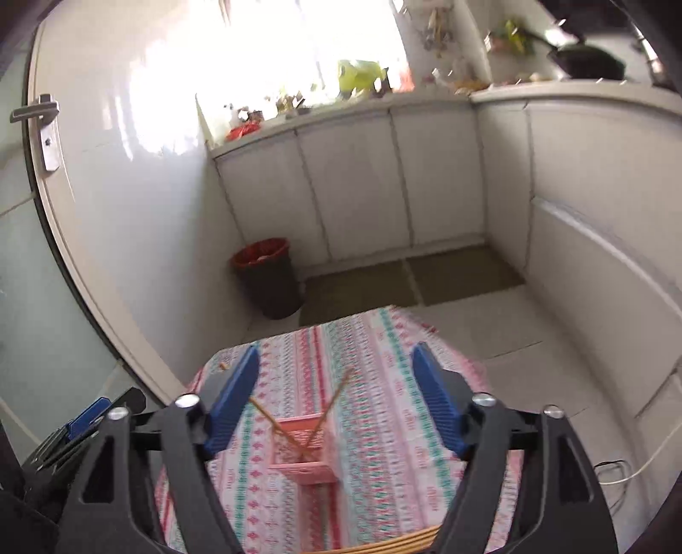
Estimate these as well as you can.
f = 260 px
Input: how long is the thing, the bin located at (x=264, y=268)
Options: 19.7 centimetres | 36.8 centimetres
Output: 36.8 centimetres
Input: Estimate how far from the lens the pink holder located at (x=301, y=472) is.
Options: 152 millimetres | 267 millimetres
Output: 267 millimetres
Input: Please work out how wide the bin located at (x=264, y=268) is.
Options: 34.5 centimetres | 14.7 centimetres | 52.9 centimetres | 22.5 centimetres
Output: 22.5 centimetres
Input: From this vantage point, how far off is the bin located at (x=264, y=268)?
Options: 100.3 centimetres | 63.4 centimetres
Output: 100.3 centimetres
